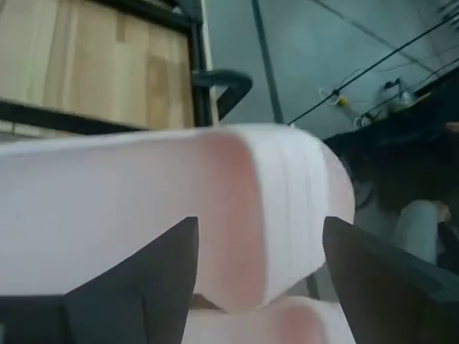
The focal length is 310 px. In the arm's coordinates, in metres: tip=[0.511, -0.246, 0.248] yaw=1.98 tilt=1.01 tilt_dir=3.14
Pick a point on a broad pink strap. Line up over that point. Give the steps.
Broad pink strap: pixel (248, 210)
Going straight down, the gripper lands at: (106, 305)
Error right in the picture ≈ 0.019 m
Error up in the picture ≈ 0.023 m
Picture right, in the arm's axes = (cos(yaw), sin(yaw)) = (cos(1.98), sin(1.98)) = (-0.398, 0.917)
Picture up, in the arm's axes = (-sin(yaw), cos(yaw)) = (-0.917, -0.398)
Move = error right · picture right + error up · picture up = 0.019 · (-0.398, 0.917) + 0.023 · (-0.917, -0.398) = (-0.029, 0.008) m
Goal = tip + move = (0.511, -0.246) + (-0.029, 0.008) = (0.482, -0.238) m
Distance to move = √((-0.029)² + 0.008²) = 0.030 m
Already lined up (within 0.02 m)? 0.030 ≥ 0.02, so no
